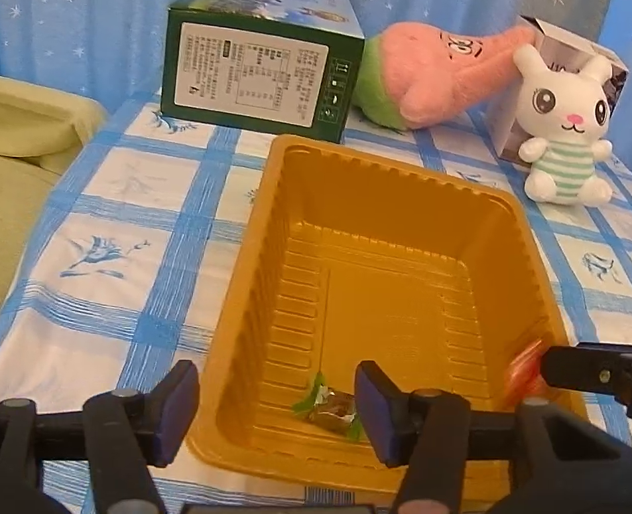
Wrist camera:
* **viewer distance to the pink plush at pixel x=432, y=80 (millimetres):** 538
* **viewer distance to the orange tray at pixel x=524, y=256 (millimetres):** 350
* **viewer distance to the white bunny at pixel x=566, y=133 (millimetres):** 507
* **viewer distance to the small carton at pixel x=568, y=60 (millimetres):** 527
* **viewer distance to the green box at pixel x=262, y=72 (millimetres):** 484
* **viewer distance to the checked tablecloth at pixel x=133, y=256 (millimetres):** 349
